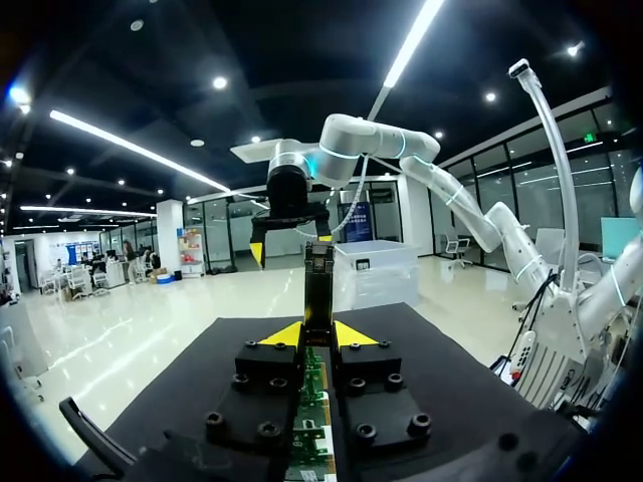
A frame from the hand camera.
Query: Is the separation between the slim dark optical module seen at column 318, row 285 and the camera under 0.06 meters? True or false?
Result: false
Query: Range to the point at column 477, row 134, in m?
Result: The point at column 477, row 134 sits about 2.854 meters away.
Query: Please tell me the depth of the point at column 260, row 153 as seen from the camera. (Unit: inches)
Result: The camera is 135.1 inches from the point at column 260, row 153.
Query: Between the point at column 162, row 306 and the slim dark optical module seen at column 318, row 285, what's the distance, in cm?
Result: Approximately 408.7 centimeters.
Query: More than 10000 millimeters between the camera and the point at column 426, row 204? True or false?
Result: false
